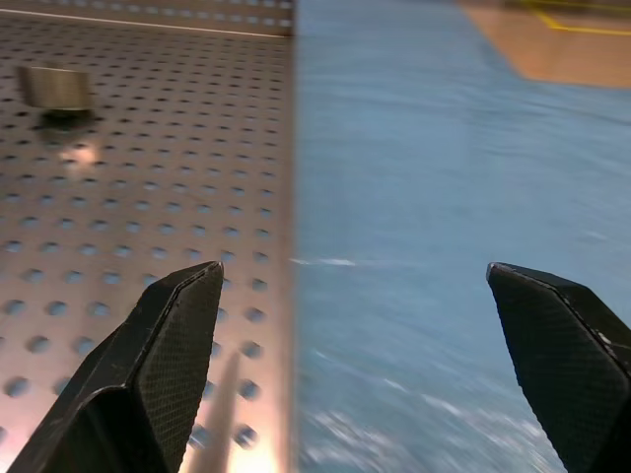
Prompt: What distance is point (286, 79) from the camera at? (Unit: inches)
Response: 12.0

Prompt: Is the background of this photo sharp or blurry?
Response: Somewhat blurry

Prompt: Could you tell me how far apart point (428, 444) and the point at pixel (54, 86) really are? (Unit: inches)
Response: 10.2

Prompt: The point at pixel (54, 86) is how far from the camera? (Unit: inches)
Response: 8.8

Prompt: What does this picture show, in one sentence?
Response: It shows a close view past two dark gripper fingers of a perforated metal surface beside a shiny blue sheet.

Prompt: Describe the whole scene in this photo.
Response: Two dark gripper fingers reach in from the lower left and lower right corners. Behind them, a metal surface full of small round holes fills the left side, with a small blocky object on it near the upper left. The right side is covered by a wrinkled, shiny blue sheet, with an orange-brown area marked by a yellow line in the top right corner.

